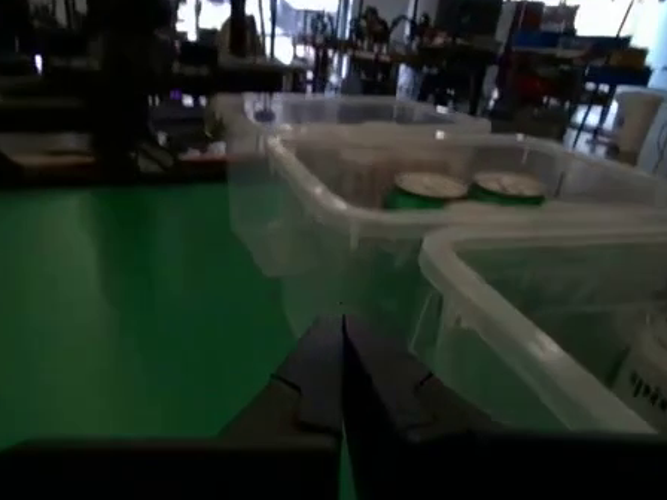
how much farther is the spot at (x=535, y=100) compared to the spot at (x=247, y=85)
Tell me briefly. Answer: Approximately 14.2 ft.
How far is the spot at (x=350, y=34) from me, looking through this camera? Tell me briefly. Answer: Estimated at 16.9 ft.
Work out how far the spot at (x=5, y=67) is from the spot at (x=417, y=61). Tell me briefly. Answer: Roughly 13.8 ft in a straight line.
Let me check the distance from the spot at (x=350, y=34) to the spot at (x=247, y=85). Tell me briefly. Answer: I'd say 14.8 ft.
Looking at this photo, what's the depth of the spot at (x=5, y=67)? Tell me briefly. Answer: It's about 4.0 ft away.
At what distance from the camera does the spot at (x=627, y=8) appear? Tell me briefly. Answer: Estimated at 15.2 ft.
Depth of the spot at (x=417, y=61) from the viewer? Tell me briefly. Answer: Roughly 15.9 ft.
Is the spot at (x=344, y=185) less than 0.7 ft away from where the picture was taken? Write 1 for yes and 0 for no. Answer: 0
